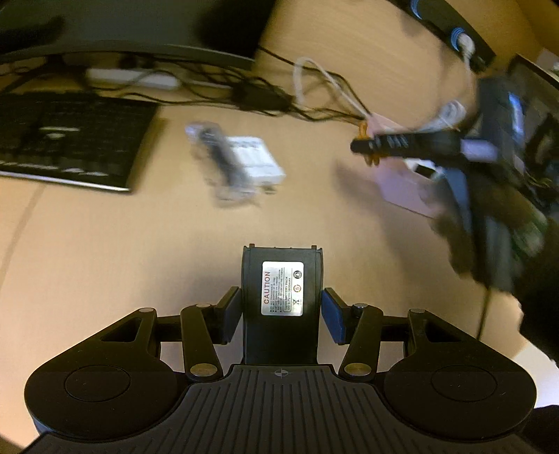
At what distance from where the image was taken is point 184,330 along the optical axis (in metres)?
0.08

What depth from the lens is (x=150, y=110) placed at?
0.25 m

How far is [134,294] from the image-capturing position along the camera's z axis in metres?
0.17

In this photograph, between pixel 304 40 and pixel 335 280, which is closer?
pixel 335 280

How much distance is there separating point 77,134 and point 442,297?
48.4 centimetres

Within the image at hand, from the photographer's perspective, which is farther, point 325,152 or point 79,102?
point 325,152

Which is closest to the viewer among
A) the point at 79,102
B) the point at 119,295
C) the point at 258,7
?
the point at 119,295

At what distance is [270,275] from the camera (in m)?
0.13

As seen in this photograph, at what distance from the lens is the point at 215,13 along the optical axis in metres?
0.23

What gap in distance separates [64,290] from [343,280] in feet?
0.83

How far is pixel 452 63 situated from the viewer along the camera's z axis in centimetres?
41.0

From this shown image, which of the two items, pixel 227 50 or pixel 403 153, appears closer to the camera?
pixel 403 153

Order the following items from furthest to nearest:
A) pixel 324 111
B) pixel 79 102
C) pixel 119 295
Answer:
pixel 324 111
pixel 79 102
pixel 119 295

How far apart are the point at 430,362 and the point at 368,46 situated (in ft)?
1.78

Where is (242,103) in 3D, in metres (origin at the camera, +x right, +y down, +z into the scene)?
(-0.061, -0.212, 0.391)

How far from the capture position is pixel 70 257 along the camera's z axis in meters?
0.17

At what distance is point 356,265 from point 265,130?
244 millimetres

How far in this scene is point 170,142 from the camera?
0.29 meters

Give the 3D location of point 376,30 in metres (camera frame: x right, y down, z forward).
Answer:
(0.186, -0.390, 0.370)

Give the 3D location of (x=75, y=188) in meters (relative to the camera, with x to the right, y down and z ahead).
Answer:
(-0.202, -0.045, 0.200)

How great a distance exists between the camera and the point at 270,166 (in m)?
0.30

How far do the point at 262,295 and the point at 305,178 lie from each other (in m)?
0.24

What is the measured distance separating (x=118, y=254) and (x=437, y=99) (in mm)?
690
